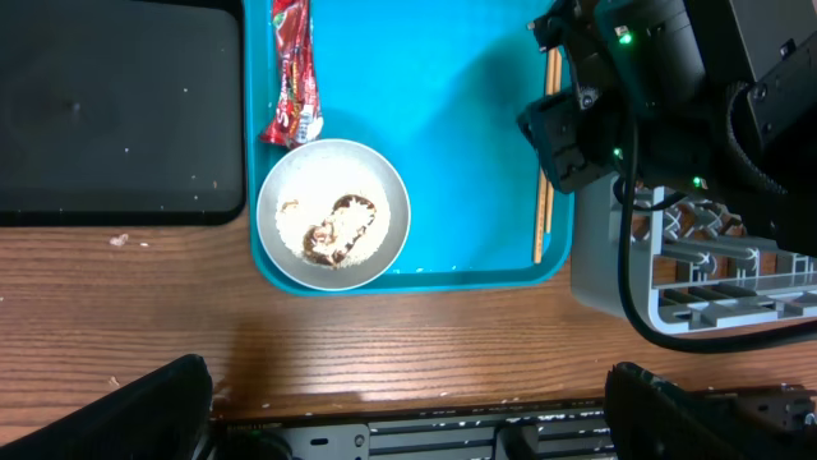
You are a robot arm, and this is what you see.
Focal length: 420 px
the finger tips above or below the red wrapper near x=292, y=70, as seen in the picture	below
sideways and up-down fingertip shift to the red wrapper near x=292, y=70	0.090 m left; 0.043 m up
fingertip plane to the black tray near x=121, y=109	0.264 m
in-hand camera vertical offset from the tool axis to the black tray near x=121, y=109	0.016 m up
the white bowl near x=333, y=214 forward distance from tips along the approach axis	0.247 m
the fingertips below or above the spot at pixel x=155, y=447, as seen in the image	above
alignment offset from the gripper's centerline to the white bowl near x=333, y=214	0.063 m left; 0.068 m down
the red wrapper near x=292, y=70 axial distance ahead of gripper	0.268 m
